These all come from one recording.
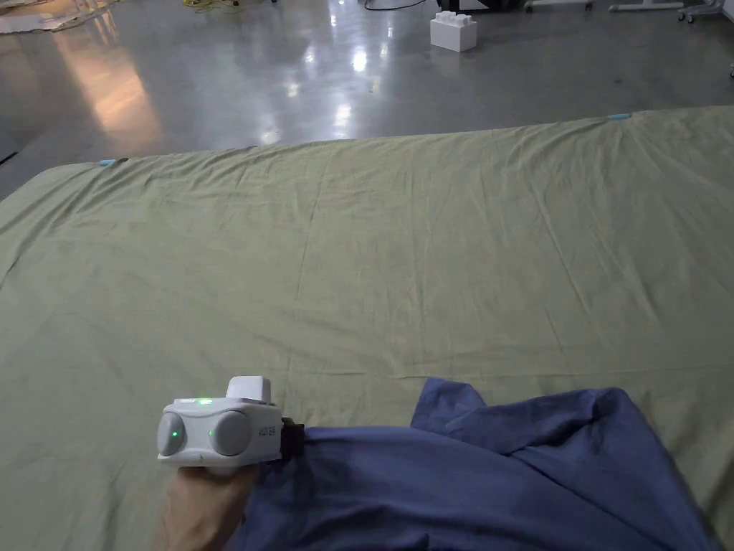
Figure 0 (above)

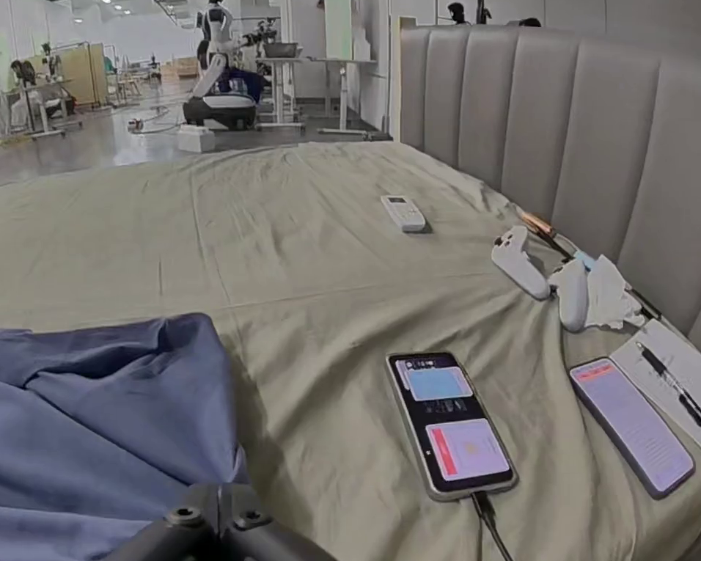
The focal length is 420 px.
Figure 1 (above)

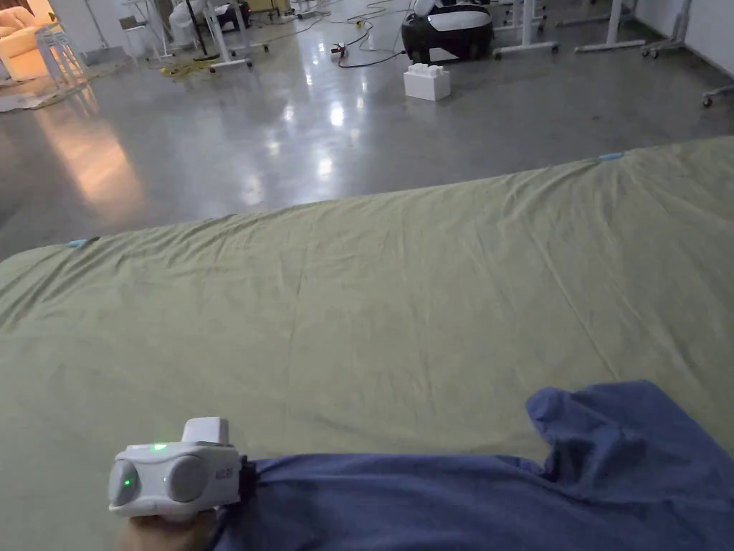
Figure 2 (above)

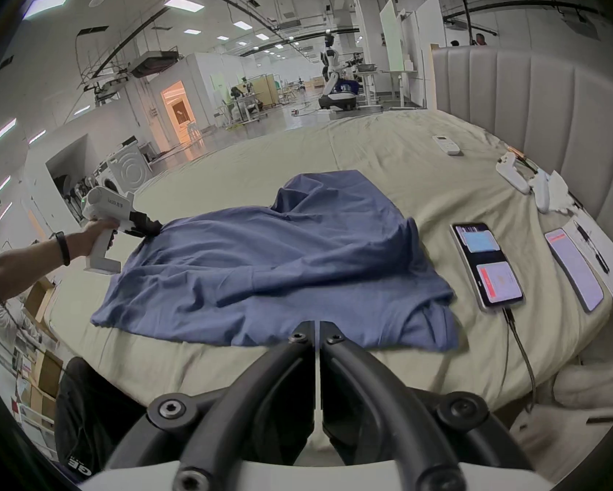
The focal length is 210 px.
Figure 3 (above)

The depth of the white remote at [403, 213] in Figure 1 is 27.2 inches.
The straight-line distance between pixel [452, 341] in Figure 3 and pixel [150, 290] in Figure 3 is 18.0 inches.
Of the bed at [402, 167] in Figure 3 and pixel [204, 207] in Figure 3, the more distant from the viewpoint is pixel [204, 207] in Figure 3.
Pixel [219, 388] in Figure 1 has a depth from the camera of 11.9 inches.
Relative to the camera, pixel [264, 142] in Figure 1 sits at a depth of 135.0 inches.
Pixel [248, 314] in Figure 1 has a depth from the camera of 16.8 inches.
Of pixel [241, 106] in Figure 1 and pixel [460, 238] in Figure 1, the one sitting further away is pixel [241, 106] in Figure 1.
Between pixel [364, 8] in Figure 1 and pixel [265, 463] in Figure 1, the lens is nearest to pixel [265, 463] in Figure 1.
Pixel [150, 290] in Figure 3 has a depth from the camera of 12.1 inches.
